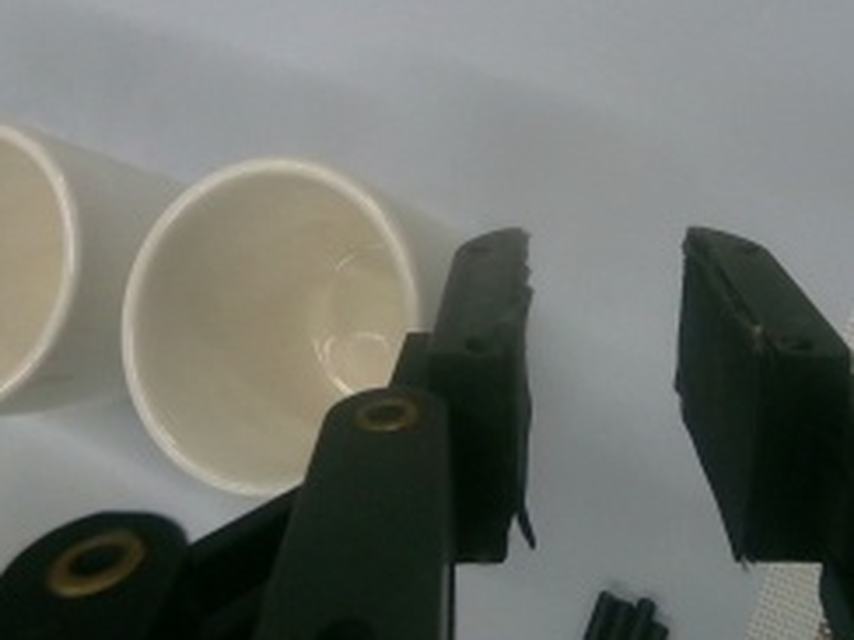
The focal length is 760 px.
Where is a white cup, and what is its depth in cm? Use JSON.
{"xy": [285, 281], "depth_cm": 18.8}
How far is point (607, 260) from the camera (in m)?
0.196
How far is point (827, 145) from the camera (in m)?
0.188
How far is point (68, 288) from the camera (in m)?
0.150
